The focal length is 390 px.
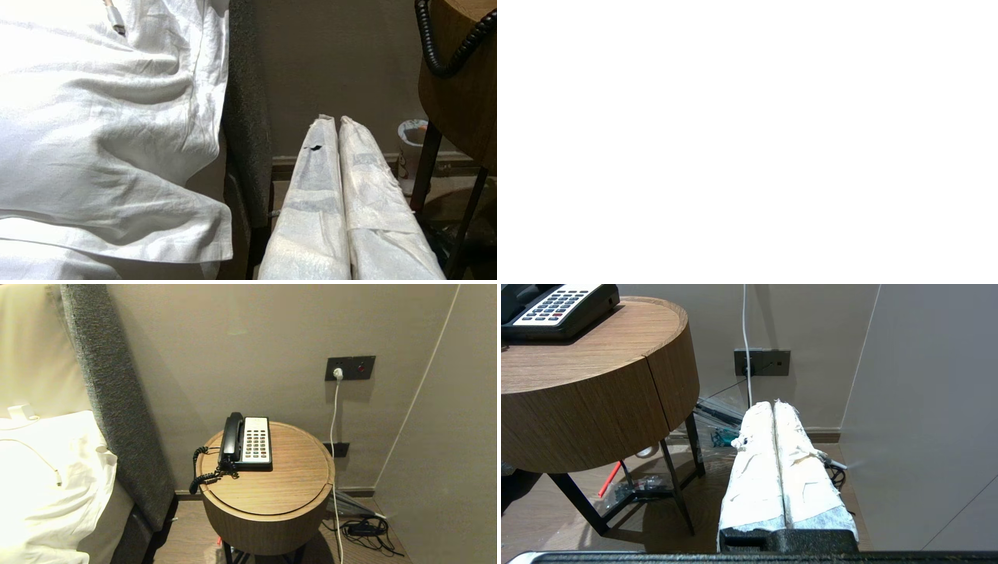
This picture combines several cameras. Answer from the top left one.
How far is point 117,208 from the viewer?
0.282m

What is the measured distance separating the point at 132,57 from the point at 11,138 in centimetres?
11.6

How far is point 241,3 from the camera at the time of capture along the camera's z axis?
0.616 metres

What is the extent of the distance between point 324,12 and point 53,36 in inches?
21.75

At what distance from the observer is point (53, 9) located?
0.335 m

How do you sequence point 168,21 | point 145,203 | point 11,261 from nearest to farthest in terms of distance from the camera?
point 11,261, point 145,203, point 168,21

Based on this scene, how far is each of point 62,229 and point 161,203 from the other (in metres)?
0.066

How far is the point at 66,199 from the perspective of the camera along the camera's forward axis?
27.0 centimetres

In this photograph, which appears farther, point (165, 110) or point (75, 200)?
point (165, 110)

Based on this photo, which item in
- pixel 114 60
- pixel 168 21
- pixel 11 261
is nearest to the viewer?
pixel 11 261

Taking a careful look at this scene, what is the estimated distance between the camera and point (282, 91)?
88.7 cm

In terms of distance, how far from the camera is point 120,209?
0.283 meters

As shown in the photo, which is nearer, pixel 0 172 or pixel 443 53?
pixel 0 172

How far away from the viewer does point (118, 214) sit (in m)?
0.282

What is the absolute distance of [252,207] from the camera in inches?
30.18

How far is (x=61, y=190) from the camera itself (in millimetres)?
268

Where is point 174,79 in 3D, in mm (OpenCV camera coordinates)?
(-71, -58, 382)

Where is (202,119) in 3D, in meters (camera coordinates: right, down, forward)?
(-0.046, -0.021, 0.399)

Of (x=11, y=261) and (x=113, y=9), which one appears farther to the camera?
(x=113, y=9)

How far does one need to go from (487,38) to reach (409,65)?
484 millimetres

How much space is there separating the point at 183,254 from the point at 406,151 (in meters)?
0.721

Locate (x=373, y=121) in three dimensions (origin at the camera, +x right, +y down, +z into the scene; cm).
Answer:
(31.1, -4.6, 92.3)

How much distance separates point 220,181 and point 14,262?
35.3 centimetres
